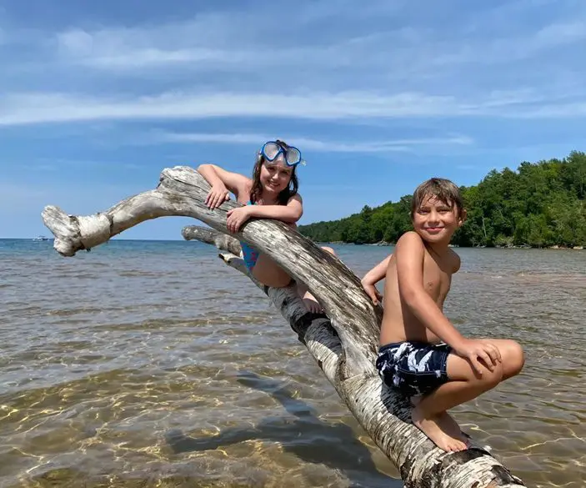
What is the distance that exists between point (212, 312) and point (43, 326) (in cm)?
367

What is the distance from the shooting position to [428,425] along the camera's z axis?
2.52 m

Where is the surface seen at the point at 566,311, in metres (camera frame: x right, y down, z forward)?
(6.77, 1.67, 12.16)

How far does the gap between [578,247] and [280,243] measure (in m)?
84.5

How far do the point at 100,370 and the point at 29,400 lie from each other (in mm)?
1214

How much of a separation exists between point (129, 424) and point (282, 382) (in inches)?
85.8

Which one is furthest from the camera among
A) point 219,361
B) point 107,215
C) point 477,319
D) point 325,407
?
point 477,319

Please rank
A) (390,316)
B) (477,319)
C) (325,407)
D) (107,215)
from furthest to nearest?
(477,319)
(325,407)
(107,215)
(390,316)

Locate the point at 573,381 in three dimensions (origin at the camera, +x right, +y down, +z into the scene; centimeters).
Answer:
(382, 187, 668)

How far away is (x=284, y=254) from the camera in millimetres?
3479

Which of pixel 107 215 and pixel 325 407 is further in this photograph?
pixel 325 407

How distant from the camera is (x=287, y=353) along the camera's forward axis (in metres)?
8.21

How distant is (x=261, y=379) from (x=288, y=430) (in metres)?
1.64

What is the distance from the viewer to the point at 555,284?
61.4 feet

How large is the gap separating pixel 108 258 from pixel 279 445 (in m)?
34.1

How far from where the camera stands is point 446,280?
3066 millimetres

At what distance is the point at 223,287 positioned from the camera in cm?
1752

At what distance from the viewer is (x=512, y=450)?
465cm

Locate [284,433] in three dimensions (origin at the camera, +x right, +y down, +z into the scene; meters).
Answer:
(-0.09, 1.96, 5.09)

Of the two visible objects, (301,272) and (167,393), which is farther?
(167,393)

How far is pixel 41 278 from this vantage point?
750 inches

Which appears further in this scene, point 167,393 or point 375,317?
point 167,393

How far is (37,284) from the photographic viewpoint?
1684cm
